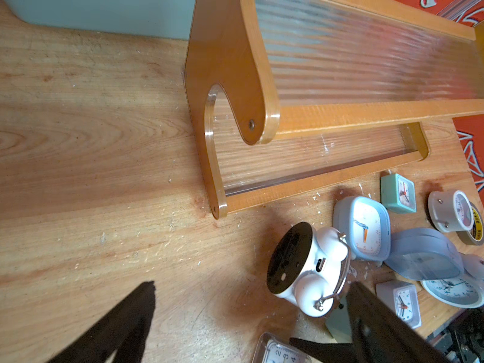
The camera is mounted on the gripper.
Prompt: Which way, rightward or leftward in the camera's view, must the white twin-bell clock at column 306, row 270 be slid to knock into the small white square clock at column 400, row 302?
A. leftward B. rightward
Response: B

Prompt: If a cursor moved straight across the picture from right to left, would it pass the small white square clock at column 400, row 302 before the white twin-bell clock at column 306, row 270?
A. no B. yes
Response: B

